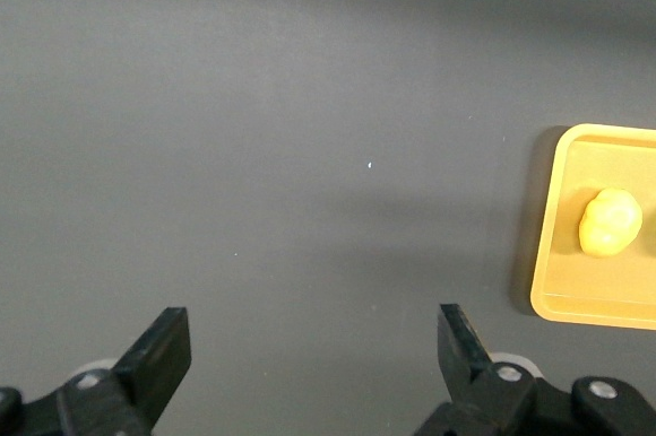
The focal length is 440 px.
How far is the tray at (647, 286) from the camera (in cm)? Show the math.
Physical size ≈ 27.0 cm
Opposite edges: (614, 326), (632, 128)
Size in pixels = √((632 − 614)² + (326 − 128)²) = 199 px
Depth = focal length × physical size / size in pixels = 440 × 27.0 / 199 = 59.7 cm
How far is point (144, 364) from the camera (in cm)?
11.6
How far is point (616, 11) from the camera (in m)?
0.546
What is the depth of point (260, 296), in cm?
61.3
